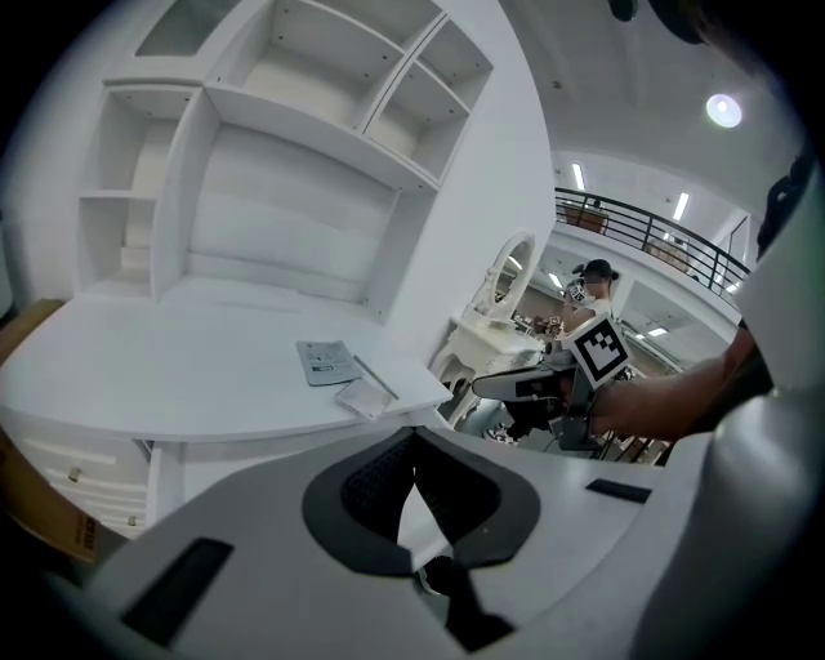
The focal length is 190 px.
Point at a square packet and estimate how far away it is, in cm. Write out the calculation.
Position in the image: (362, 398)
Opposite edges: (345, 387), (383, 410)
Size in the image = sqrt((383 - 345)^2 + (410 - 387)^2) = 44 px
Real size: about 8.0 cm
Distance from the camera = focal length * real size / size in the image = 190 * 8.0 / 44 = 34.5 cm
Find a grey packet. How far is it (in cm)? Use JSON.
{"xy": [326, 361], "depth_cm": 39.4}
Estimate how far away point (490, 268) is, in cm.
133.7
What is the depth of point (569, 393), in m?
0.186
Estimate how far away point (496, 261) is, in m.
1.329
